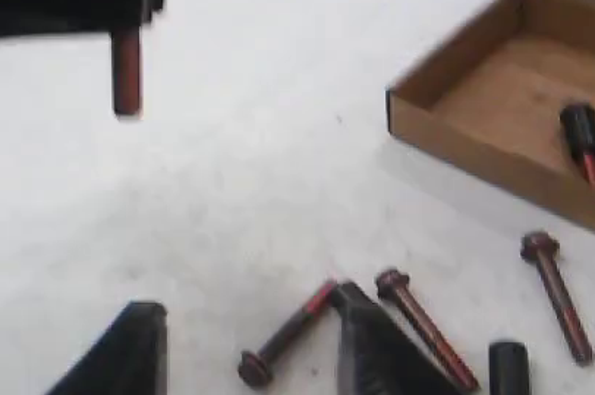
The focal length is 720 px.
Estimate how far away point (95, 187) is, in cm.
48.8
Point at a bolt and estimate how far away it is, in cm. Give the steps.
Pixel: (540, 247)
Endpoints: (532, 233), (593, 355)
Apparent size = √((593 - 532)² + (355 - 233)²) = 136 px
Physical size ≈ 6.9 cm
Depth = focal length · physical size / apparent size = 720 · 6.9 / 136 = 36.5 cm
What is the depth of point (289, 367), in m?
0.371
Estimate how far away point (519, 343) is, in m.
0.347
